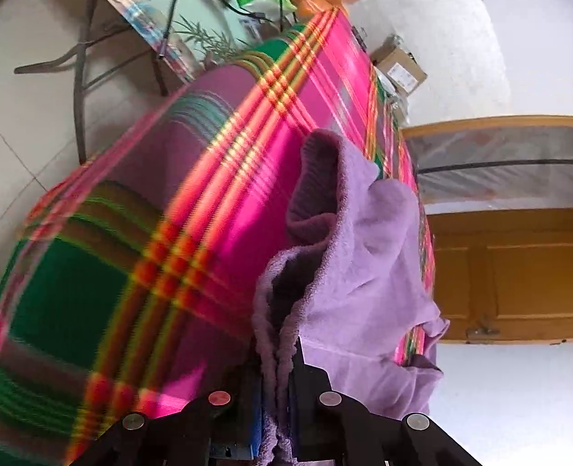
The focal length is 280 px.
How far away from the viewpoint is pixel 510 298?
1.117 meters

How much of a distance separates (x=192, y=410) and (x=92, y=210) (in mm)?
72

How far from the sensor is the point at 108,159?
99mm

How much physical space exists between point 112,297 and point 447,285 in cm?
167.0

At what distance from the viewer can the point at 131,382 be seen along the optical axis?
0.077 m

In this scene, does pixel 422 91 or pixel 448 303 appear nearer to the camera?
pixel 422 91

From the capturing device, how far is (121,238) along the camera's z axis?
0.277ft

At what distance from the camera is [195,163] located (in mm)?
113

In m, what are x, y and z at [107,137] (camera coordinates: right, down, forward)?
(-0.512, -0.296, 0.666)

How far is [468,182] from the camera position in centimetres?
162.0

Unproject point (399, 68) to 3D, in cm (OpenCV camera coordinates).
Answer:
(46.8, -70.8, 96.9)

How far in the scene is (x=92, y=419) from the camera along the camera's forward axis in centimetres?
6.1

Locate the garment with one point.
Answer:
(362,248)

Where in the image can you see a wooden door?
(526, 276)

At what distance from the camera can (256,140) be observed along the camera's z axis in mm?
148

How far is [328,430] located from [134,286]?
3.09 inches

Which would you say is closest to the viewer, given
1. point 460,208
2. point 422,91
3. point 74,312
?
point 74,312

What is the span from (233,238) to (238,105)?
72 mm

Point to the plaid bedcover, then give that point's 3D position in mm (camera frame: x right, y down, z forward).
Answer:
(134, 285), at (-53, 17, 86)

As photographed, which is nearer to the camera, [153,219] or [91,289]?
[91,289]

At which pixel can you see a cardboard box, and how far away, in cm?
(400, 71), 97.5 cm
